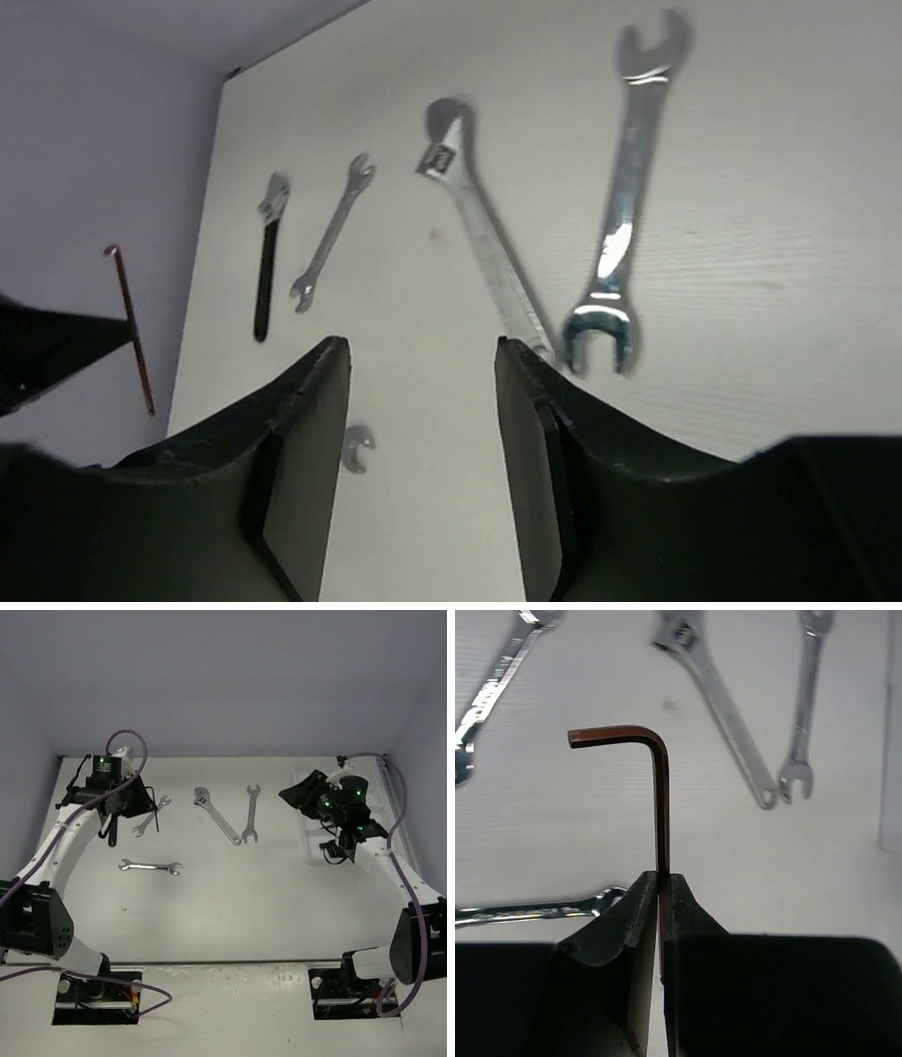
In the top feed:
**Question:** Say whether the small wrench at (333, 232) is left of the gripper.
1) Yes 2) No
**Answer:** 1

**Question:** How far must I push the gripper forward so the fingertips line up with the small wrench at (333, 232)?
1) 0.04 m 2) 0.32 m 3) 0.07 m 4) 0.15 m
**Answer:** 2

